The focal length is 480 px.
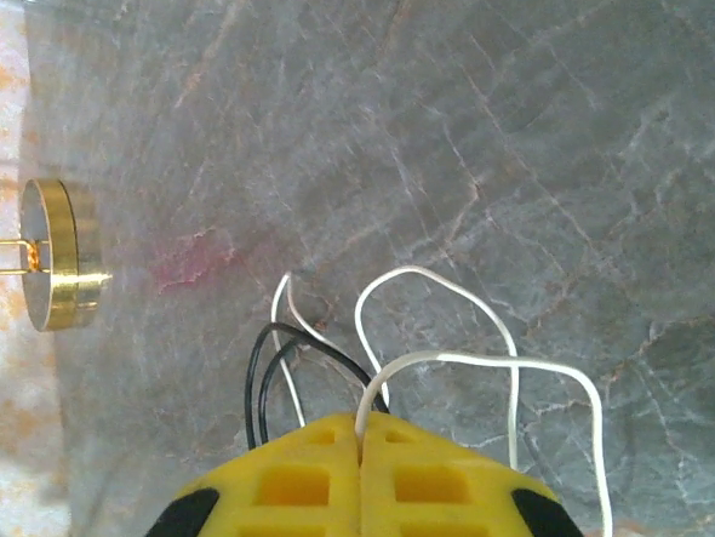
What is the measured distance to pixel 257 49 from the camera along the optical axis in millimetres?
212

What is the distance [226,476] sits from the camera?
69mm

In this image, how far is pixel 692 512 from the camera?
103mm

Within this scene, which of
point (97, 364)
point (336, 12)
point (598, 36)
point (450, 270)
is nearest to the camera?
point (598, 36)

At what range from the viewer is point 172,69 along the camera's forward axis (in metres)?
0.275

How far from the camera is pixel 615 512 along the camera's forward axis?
0.376ft

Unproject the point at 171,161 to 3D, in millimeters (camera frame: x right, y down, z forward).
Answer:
(-111, -64, 283)

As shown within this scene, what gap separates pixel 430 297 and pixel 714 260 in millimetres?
75

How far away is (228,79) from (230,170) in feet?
0.146

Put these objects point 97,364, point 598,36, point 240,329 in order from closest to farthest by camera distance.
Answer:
point 598,36 < point 240,329 < point 97,364

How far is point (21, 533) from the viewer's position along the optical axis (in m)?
0.553

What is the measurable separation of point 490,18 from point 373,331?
0.345 ft

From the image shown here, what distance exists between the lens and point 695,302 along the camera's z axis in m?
0.100

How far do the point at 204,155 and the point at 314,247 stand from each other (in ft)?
0.339

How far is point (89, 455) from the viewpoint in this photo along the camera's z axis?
44.2 centimetres

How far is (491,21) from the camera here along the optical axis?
0.130 meters

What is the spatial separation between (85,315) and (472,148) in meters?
0.411

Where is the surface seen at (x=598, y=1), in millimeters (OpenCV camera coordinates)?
(58, -64, 110)

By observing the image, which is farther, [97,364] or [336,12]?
[97,364]

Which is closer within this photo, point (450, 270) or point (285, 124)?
point (450, 270)

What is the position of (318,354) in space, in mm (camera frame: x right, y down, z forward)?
(-16, 35, 193)

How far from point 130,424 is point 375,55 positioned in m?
0.327

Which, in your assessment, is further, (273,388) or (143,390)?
(143,390)
